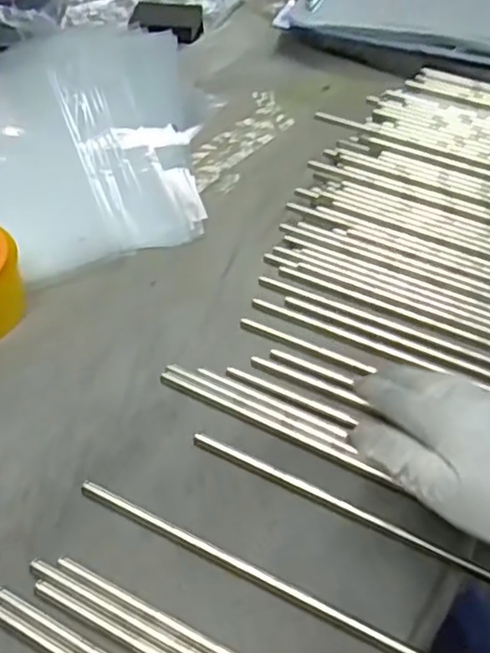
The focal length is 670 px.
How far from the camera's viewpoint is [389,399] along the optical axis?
36.4 cm

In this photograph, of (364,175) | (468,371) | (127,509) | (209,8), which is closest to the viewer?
(127,509)

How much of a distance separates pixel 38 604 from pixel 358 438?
0.18 m

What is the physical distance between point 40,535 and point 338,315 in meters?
0.26

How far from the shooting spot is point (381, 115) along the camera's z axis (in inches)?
24.33

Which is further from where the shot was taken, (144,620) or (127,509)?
(127,509)

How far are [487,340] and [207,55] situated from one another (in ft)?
1.67

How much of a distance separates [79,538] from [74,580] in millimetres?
24

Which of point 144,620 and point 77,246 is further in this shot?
point 77,246

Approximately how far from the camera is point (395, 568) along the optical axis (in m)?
0.35

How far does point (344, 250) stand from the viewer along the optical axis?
53.3 cm

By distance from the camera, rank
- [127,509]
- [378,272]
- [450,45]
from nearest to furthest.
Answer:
[127,509]
[378,272]
[450,45]

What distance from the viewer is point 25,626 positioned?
0.32 m

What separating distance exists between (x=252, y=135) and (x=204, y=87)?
10.6 cm

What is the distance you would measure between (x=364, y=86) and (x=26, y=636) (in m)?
0.64

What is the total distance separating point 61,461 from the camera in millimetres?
395

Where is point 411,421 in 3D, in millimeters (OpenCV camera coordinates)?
(86, 49, 342)

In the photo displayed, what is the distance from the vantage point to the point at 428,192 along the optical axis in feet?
1.82

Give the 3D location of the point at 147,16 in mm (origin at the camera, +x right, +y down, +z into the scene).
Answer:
(-118, -376, 841)

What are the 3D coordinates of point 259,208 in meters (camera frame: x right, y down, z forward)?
(0.013, -0.100, 0.576)

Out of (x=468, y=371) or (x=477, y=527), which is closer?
(x=477, y=527)

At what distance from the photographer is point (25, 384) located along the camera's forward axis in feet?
1.45

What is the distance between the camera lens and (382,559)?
355 mm
